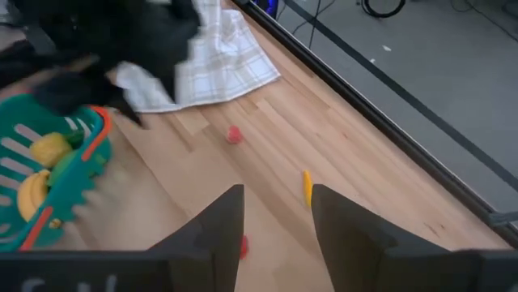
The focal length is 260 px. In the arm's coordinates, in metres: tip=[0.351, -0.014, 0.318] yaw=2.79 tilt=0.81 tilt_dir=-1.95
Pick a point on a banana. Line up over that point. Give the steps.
Banana: at (33, 190)
Spot straight below the gripper: (256, 251)
Error right in the image ≈ -0.338 m
Error up in the image ≈ 0.080 m
Image right, in the arm's axes = (cos(yaw), sin(yaw)) = (cos(2.79), sin(2.79)) = (-0.939, 0.344)
Image up, in the arm's axes = (-sin(yaw), cos(yaw)) = (-0.344, -0.939)
Move = error right * image right + error up * image up = -0.338 * (-0.939, 0.344) + 0.080 * (-0.344, -0.939) = (0.290, -0.191) m
New position = tip + move = (0.351, -0.014) + (0.290, -0.191) = (0.641, -0.205) m
Length of the move = sqrt(0.290^2 + (-0.191)^2) = 0.347 m
Lined up before the move (within 0.02 m)? 0.347 >= 0.02, so no
